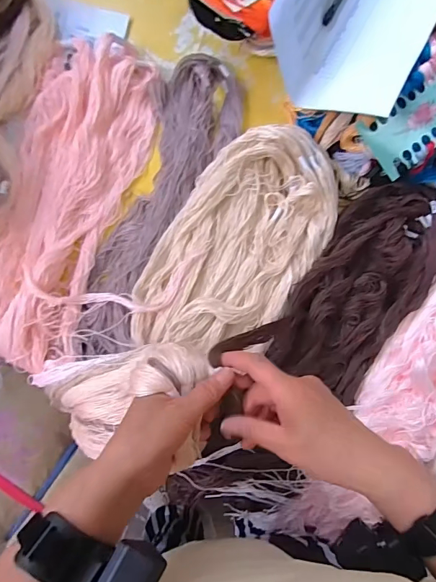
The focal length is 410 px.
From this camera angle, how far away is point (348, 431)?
0.296 m

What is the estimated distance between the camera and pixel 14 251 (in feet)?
1.715

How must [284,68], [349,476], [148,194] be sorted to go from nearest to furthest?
[349,476]
[284,68]
[148,194]

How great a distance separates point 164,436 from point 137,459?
2.6 centimetres

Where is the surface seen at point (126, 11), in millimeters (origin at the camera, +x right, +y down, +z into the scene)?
(-116, -358, 587)

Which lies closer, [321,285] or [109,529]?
[109,529]

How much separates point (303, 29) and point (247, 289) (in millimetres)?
303

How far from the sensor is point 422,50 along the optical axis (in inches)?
19.31

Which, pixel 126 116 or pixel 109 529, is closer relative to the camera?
pixel 109 529

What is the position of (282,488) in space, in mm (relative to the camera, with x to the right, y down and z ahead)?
(76, 235, 457)

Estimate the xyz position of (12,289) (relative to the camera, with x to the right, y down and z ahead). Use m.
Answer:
(-0.247, 0.001, 0.518)

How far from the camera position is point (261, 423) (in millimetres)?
330

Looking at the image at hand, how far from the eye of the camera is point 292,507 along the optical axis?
468 mm

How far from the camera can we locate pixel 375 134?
497 mm

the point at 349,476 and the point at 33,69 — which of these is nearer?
the point at 349,476

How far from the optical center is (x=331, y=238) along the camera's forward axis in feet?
1.731

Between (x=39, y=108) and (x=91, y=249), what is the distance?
0.586 ft

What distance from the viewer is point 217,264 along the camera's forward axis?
51.2 cm

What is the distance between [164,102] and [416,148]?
1.031 ft

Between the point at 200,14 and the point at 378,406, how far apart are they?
513 mm

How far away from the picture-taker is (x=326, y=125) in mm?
536

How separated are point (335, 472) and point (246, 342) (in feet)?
0.508

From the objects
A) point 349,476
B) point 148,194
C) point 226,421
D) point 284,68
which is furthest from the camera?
point 148,194
